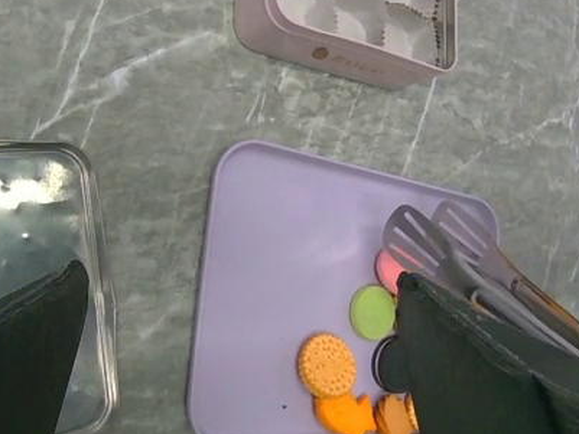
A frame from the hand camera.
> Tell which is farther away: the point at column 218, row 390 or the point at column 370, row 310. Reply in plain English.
The more distant is the point at column 370, row 310.
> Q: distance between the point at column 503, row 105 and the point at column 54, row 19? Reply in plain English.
Somewhere around 0.448 meters.
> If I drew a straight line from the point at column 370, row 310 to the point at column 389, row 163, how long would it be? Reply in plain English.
Somewhere around 0.131 meters.
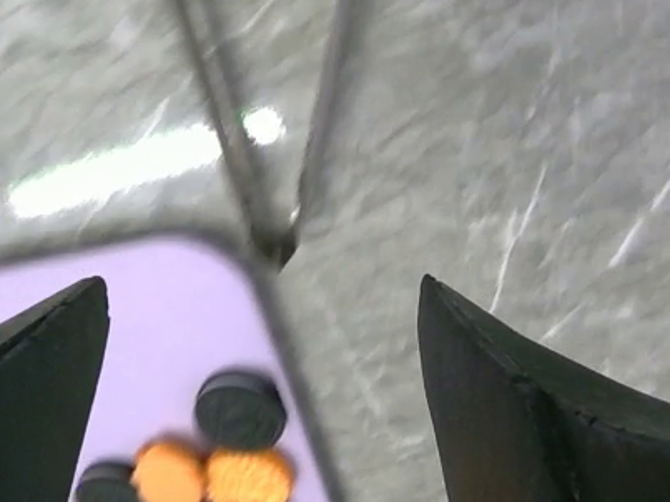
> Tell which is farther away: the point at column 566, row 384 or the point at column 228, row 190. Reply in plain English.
The more distant is the point at column 228, row 190.
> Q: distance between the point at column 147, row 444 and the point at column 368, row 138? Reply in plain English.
Somewhere around 0.208 meters.
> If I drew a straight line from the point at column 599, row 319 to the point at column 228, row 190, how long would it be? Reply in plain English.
Somewhere around 0.173 meters.
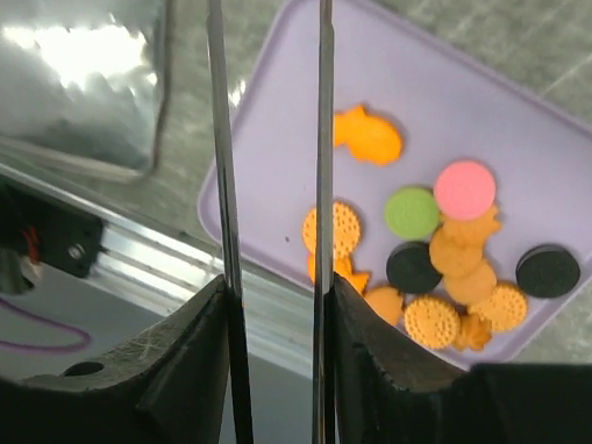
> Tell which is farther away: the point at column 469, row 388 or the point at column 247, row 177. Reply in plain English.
The more distant is the point at column 247, row 177.
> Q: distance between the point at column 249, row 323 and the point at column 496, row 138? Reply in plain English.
Somewhere around 0.272 meters.
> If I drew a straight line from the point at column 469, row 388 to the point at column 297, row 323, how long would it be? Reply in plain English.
Somewhere around 0.409 meters.
